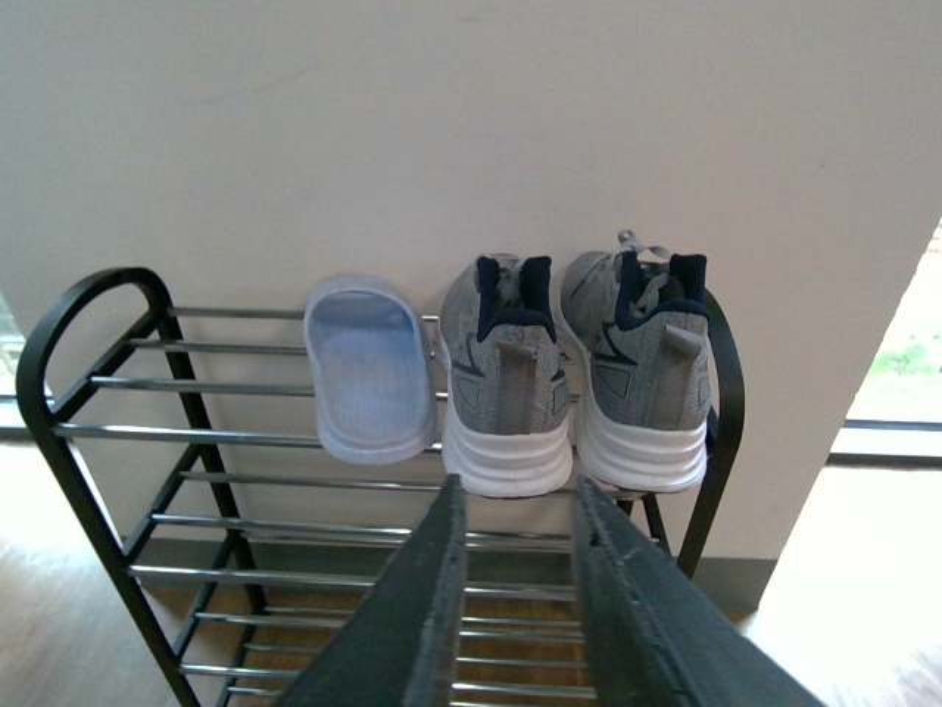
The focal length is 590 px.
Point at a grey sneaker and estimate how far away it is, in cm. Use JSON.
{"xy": [505, 441], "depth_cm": 31.9}
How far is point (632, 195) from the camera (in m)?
0.493
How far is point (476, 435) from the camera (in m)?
0.327
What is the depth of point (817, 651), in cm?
82.9
